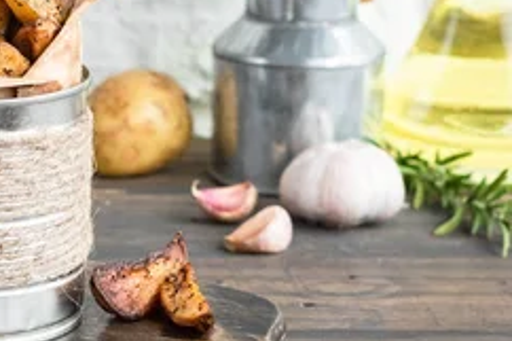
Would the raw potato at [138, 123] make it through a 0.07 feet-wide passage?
No
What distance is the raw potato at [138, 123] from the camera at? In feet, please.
4.1 feet
